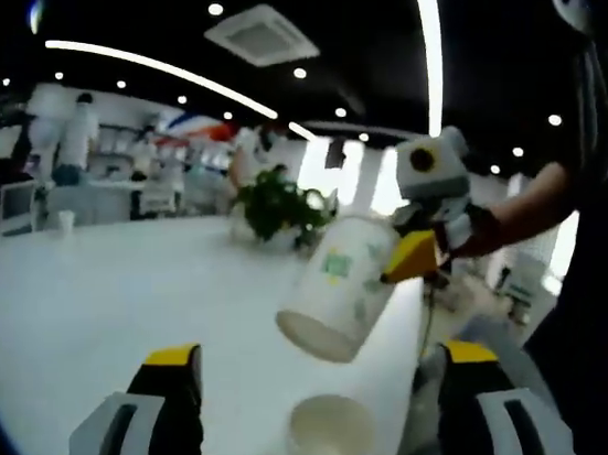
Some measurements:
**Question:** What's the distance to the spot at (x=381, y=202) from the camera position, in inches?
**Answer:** It's roughly 196.3 inches from the lens.

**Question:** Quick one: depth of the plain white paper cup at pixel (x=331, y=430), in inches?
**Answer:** It's 5.2 inches away.

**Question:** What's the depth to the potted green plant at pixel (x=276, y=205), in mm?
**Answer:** 789 millimeters or so.

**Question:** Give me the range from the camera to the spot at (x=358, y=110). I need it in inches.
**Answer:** Its depth is about 162.2 inches.

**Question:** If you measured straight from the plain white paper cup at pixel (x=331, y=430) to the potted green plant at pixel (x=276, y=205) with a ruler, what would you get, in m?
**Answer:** approx 0.706 meters

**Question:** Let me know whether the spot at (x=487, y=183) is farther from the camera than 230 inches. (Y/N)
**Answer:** N

